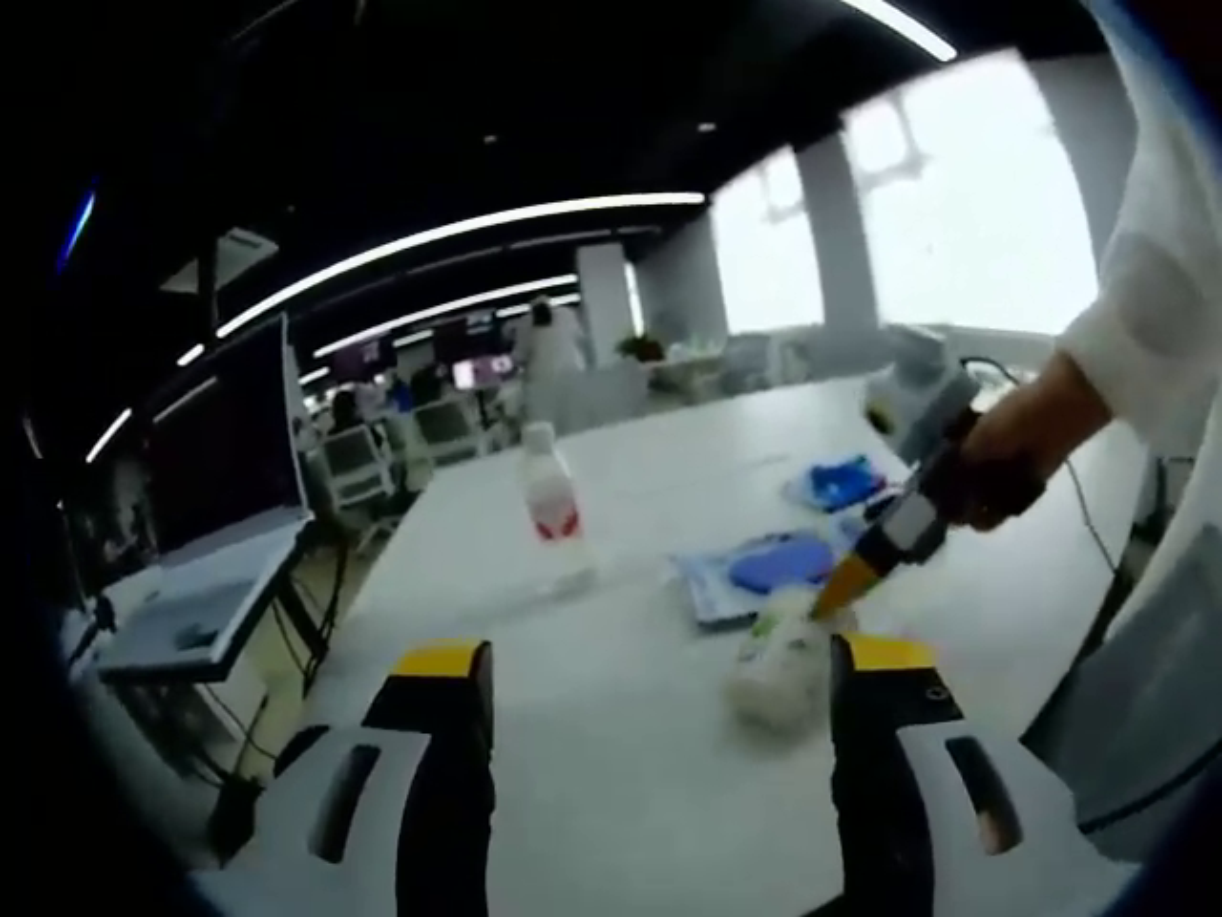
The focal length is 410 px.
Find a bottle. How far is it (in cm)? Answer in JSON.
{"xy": [548, 488], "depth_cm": 38.5}
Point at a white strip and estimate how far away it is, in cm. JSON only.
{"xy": [673, 199], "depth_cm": 380.9}
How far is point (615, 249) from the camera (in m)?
5.467
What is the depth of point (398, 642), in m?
0.348
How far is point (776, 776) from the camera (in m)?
0.182
